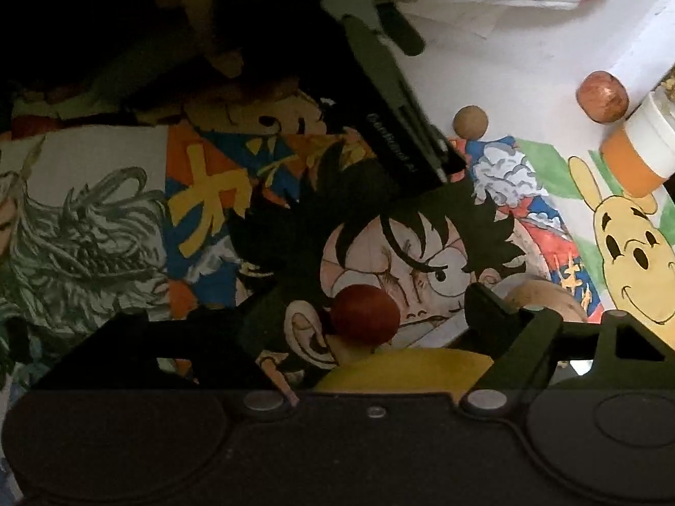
The distance from the camera to the jar located at (659, 138) comes out to 297 millimeters.
The red fruit located at (364, 315) is roughly 31 millimeters across.
Of the red fruit located at (364, 315) and the brown round fruit located at (602, 98), the more distant from the viewpoint is the brown round fruit.
A string stretched from the brown round fruit located at (602, 98) to the jar located at (659, 138) would measure 105 millimeters.
